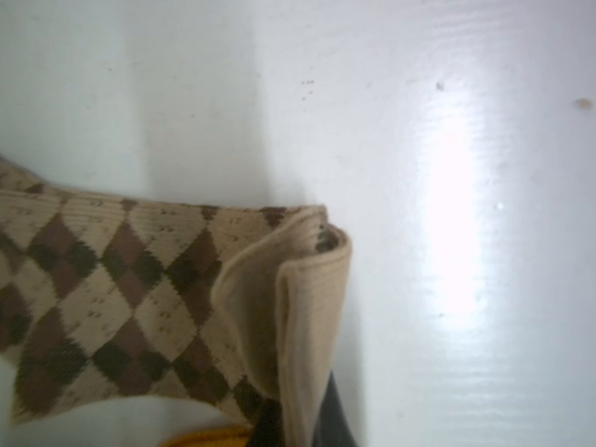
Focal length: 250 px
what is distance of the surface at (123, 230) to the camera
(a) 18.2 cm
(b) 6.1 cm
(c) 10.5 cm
c
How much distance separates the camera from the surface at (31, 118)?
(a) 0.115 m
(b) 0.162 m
a
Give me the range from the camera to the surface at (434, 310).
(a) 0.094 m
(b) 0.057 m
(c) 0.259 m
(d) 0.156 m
a
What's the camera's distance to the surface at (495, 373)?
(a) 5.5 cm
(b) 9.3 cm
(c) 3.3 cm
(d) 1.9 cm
b
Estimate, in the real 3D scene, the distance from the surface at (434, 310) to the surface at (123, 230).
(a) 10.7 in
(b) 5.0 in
b
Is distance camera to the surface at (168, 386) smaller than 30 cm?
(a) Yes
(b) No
a
